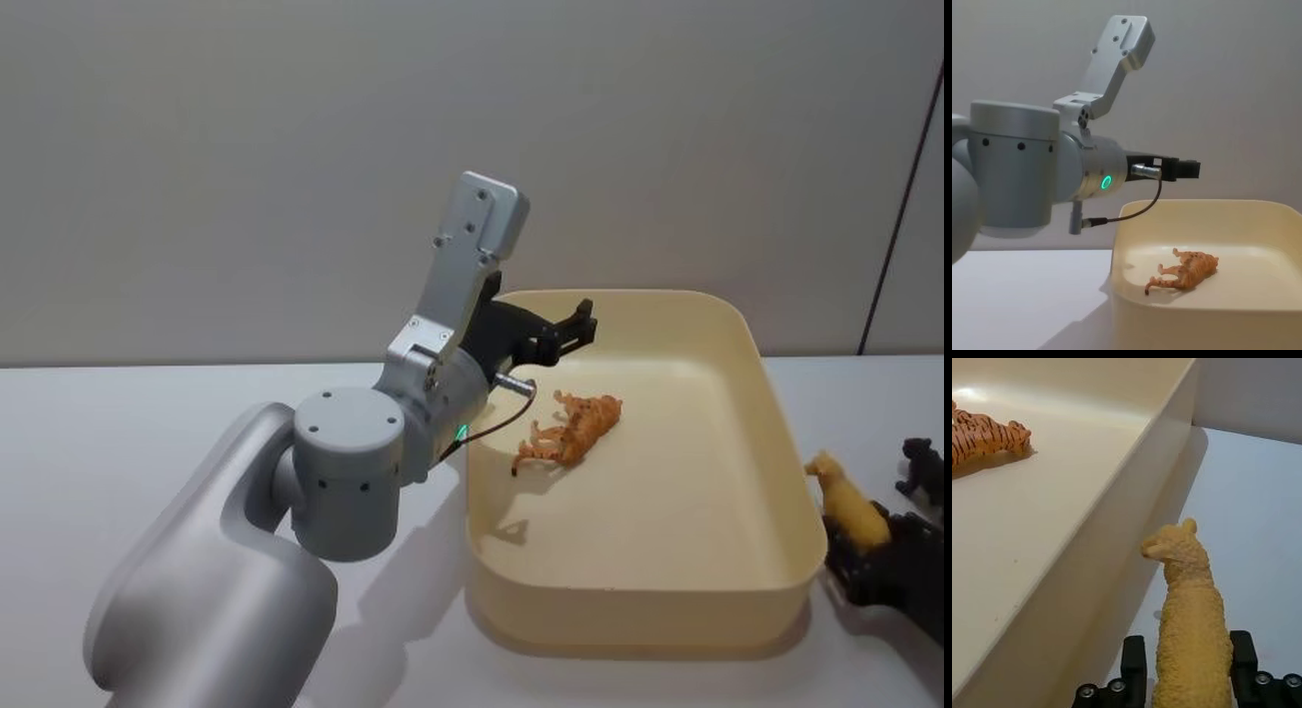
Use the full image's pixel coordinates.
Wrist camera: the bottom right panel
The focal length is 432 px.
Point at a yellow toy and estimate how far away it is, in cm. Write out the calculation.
Location: (1188, 602)
Edges: (1159, 630), (1225, 626)
Apparent size = √((1225 - 1159)² + (630 - 626)²) = 66 px
Real size ≈ 2.6 cm
Distance = focal length × real size / apparent size = 432 × 2.6 / 66 = 17.0 cm
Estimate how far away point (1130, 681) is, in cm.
15.2
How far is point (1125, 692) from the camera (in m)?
0.15
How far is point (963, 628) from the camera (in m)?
0.21
